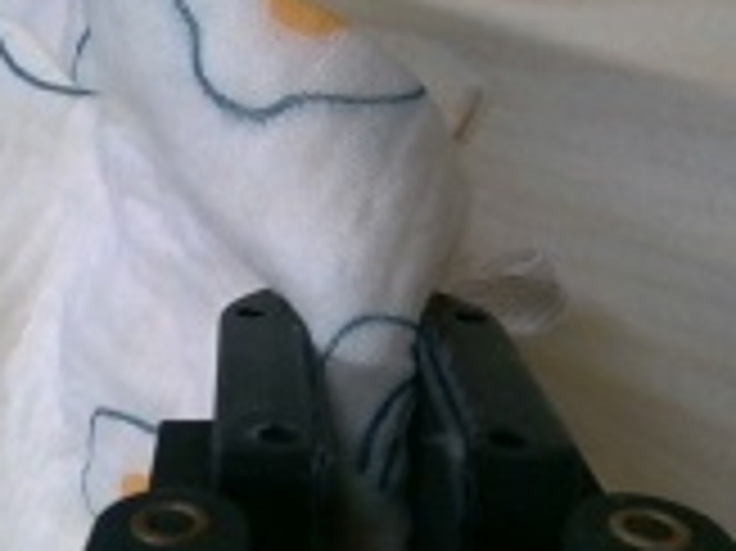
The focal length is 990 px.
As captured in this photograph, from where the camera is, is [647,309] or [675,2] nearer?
[647,309]

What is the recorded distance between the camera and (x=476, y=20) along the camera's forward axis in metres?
0.212

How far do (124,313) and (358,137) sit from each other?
0.058m

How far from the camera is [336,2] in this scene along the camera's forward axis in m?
0.237

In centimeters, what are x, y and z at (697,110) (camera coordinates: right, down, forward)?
(5.6, -2.8, 17.8)

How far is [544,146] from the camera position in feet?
0.627

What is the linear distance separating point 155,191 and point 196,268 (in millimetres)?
15

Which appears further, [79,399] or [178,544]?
[79,399]

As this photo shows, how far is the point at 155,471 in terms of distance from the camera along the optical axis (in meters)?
0.081

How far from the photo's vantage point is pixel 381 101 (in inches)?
3.81

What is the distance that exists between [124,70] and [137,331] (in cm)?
3.6

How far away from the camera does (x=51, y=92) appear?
0.161m

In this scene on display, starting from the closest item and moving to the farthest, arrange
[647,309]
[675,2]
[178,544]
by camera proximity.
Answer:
[178,544] < [647,309] < [675,2]

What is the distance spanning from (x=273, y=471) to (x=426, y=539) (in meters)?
0.018

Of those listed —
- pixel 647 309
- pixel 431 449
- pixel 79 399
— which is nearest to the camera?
pixel 431 449

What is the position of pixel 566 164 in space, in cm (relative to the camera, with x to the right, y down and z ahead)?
(3.6, -2.0, 18.7)

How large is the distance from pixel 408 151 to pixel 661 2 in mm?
114

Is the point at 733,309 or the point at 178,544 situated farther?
the point at 733,309

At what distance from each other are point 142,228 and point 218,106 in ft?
0.113

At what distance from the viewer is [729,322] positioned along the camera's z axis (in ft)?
0.528

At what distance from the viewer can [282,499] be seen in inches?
2.99

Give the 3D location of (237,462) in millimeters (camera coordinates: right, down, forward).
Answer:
(-10, 15, 75)

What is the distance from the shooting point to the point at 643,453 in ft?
0.523
